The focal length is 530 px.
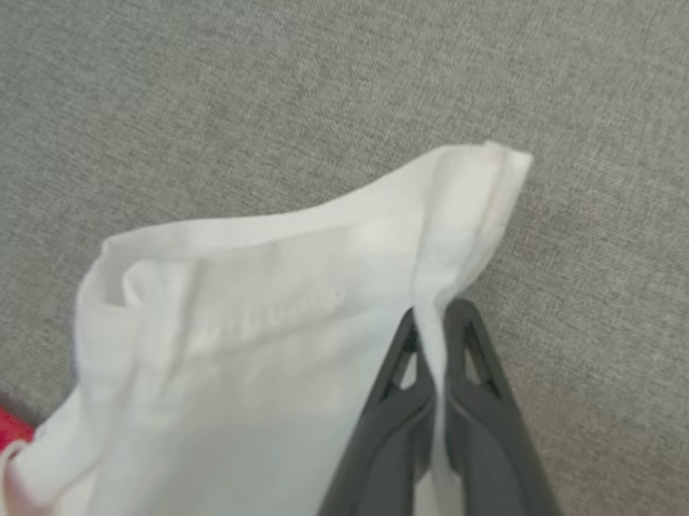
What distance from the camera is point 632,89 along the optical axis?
13.2cm

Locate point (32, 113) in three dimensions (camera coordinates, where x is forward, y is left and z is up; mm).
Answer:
(166, 88, 41)

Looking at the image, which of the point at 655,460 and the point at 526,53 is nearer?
the point at 655,460

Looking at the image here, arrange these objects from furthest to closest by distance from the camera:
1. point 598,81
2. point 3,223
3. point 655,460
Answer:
point 3,223, point 598,81, point 655,460

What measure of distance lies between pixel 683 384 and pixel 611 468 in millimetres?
25

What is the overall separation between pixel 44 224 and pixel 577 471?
14.9cm

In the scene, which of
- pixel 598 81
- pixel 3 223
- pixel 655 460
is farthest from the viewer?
pixel 3 223

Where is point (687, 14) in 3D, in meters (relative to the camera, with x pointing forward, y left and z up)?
(0.136, -0.095, 0.068)

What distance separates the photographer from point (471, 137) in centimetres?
13.6

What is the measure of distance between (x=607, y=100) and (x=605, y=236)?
0.124 ft

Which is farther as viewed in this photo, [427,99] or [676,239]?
[427,99]

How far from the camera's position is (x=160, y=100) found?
0.158m

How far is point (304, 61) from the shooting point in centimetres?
15.2

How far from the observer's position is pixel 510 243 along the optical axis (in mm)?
126

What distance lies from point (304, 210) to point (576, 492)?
0.306ft

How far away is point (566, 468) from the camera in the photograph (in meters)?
0.112

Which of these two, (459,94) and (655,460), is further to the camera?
(459,94)

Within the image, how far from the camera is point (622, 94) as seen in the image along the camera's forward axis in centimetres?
13.2

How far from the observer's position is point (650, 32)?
136 millimetres

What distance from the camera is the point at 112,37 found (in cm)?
16.8

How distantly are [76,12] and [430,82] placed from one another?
0.110 m

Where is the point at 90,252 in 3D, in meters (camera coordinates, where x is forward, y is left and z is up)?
(0.150, 0.065, 0.001)

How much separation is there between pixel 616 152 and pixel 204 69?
114mm
